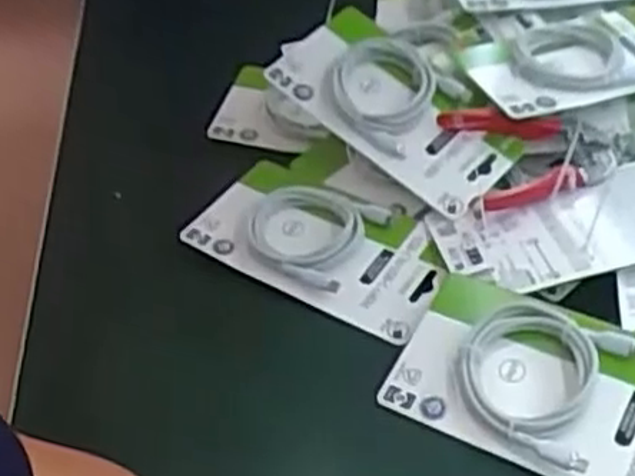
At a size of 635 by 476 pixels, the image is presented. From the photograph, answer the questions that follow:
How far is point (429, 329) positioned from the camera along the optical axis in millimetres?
557

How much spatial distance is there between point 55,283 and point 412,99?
302 millimetres

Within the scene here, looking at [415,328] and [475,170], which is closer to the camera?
[415,328]

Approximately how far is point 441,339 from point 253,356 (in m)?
0.148

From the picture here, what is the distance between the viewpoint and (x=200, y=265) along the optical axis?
0.646 m

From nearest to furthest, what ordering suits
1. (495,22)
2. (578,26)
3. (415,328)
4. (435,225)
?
(415,328) < (435,225) < (578,26) < (495,22)

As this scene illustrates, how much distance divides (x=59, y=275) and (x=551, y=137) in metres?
0.377

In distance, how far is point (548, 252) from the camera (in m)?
0.588

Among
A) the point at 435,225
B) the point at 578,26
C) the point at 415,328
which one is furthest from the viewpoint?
the point at 578,26

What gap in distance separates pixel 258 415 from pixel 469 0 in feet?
1.395

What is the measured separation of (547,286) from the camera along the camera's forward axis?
1.861ft

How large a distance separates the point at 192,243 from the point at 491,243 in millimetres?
203

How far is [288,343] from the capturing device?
61.5cm

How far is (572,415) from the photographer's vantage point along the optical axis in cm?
49.3

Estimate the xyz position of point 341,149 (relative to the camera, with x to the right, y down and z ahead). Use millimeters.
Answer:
(17, -65, 675)

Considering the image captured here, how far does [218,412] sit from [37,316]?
0.536 feet

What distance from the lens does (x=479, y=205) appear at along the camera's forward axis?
60.8cm

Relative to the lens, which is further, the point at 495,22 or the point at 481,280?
the point at 495,22

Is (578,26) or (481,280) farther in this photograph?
(578,26)

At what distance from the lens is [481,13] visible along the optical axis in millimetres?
808

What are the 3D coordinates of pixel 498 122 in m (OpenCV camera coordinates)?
(0.127, -0.081, 0.652)

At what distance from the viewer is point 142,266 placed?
677mm

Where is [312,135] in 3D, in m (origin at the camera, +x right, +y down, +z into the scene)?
(-0.004, -0.080, 0.721)
